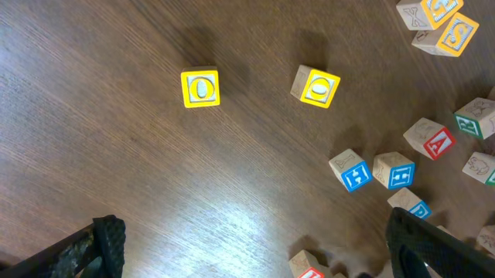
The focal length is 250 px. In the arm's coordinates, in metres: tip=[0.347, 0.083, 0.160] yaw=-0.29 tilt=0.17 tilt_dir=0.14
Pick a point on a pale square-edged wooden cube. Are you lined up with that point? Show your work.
Pale square-edged wooden cube: at (430, 139)
Where the gripper would land: (221, 109)
Offset right in the image ≈ 0.221 m
Offset up in the image ≈ -0.032 m
Image right, in the arm's axes = (cos(yaw), sin(yaw)) = (cos(-0.29), sin(-0.29)) = (0.958, -0.286)
Image up, in the arm's axes = (-sin(yaw), cos(yaw)) = (0.286, 0.958)
Move = offset right * image right + offset up * image up = 0.221 * (0.958, -0.286) + (-0.032) * (0.286, 0.958) = (0.203, -0.094) m
Target = tip + move = (0.347, 0.083) + (0.203, -0.094) = (0.550, -0.011) m
Distance to move = sqrt(0.203^2 + (-0.094)^2) = 0.224 m
Lined up (within 0.02 m)? 0.224 >= 0.02, so no
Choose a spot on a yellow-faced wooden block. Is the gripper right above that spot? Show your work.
Yellow-faced wooden block: at (444, 42)
Where the gripper would land: (221, 109)
Offset right in the image ≈ 0.200 m
Offset up in the image ≈ 0.066 m
Image right, in the arm's axes = (cos(yaw), sin(yaw)) = (cos(-0.29), sin(-0.29)) = (0.958, -0.286)
Image up, in the arm's axes = (-sin(yaw), cos(yaw)) = (0.286, 0.958)
Move = offset right * image right + offset up * image up = 0.200 * (0.958, -0.286) + 0.066 * (0.286, 0.958) = (0.210, 0.006) m
Target = tip + move = (0.347, 0.083) + (0.210, 0.006) = (0.557, 0.089) m
Distance to move = sqrt(0.210^2 + 0.006^2) = 0.210 m
Lined up (within 0.02 m)? 0.210 >= 0.02, so no
